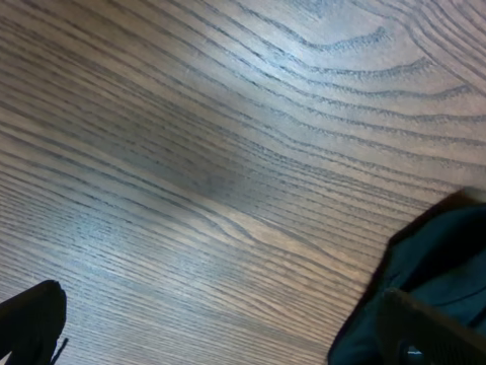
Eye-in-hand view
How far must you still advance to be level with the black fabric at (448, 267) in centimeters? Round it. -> The fingertips would draw level with the black fabric at (448, 267) after a forward move of 10cm.
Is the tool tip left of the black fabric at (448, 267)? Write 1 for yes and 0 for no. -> 1
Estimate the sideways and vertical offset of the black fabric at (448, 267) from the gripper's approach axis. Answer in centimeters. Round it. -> Aligning the claw with the black fabric at (448, 267) in the gripper's frame takes 15cm right and 7cm down.
